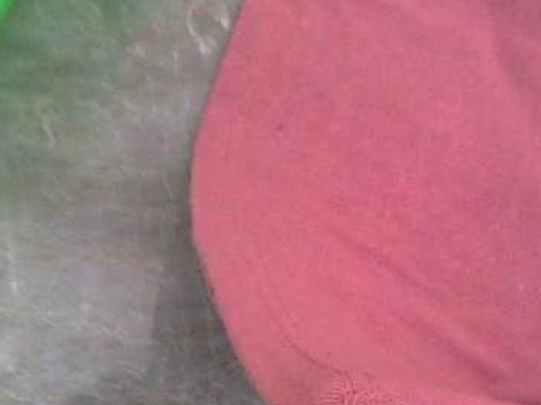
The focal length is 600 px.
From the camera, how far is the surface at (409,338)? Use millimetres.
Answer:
271 millimetres.
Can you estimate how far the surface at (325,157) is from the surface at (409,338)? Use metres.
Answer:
0.095 metres.
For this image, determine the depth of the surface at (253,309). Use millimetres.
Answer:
261 millimetres.
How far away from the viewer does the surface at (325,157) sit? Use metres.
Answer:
0.293 metres.
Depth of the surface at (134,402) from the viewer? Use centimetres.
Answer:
24.2 centimetres.
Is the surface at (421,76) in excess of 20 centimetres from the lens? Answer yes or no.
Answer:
Yes.
